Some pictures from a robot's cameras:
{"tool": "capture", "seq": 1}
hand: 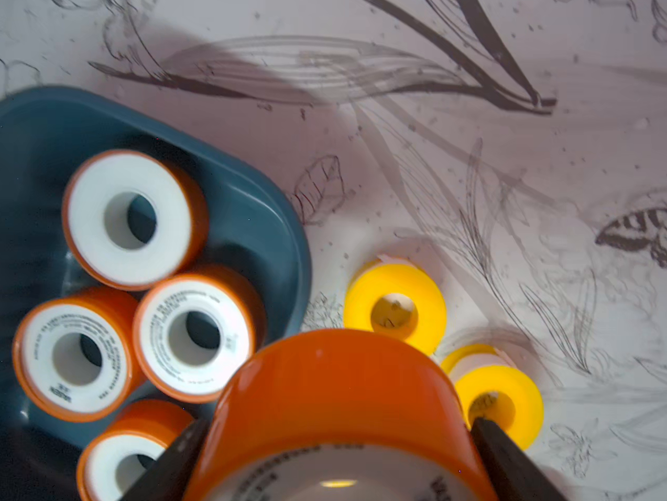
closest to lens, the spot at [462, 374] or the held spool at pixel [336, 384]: the held spool at pixel [336, 384]
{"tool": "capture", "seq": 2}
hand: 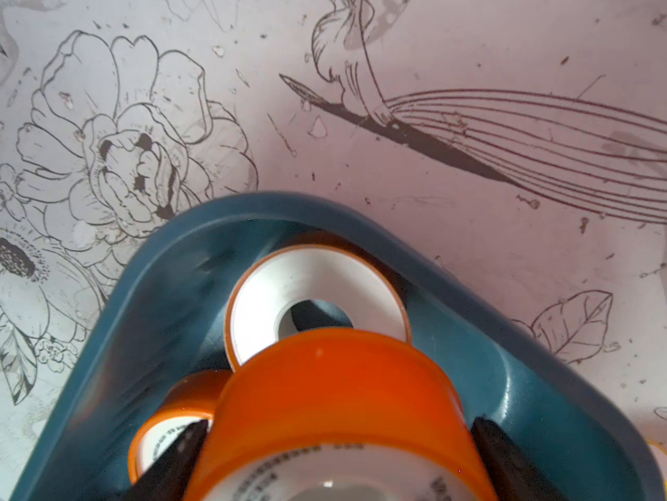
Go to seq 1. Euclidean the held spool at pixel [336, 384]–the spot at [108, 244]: 7.2 in
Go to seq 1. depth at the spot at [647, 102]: 7.8 in
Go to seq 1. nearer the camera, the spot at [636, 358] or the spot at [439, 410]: the spot at [439, 410]
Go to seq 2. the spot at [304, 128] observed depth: 5.6 in
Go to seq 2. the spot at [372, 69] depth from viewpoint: 5.3 in
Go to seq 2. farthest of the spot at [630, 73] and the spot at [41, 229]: the spot at [41, 229]
